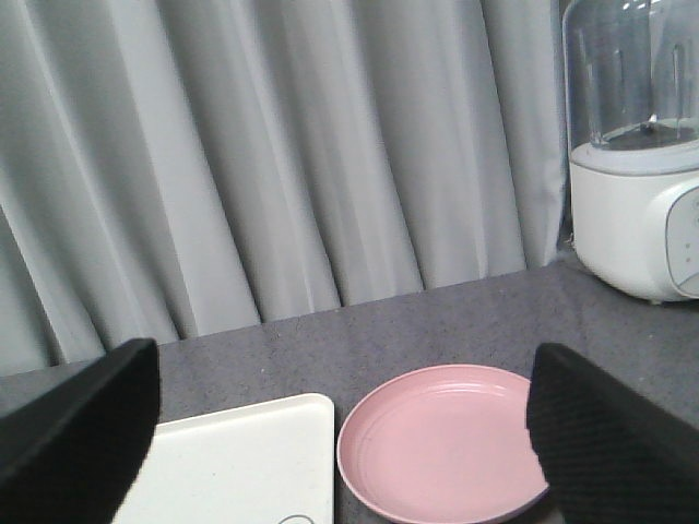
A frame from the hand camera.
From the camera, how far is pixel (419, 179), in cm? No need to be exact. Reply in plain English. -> Relative to the camera, pixel (419, 179) sits at a depth of 79 centimeters.
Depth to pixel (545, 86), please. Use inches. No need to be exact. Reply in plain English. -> In camera coordinates, pixel (545, 86) has a depth of 29 inches.
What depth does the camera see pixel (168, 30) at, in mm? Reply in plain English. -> The depth of pixel (168, 30) is 707 millimeters.
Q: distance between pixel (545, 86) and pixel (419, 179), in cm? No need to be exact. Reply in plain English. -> The distance from pixel (545, 86) to pixel (419, 179) is 21 centimeters.
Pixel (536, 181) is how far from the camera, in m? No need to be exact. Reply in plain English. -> The camera is separated from pixel (536, 181) by 0.78 meters.
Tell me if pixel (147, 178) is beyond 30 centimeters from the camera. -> yes
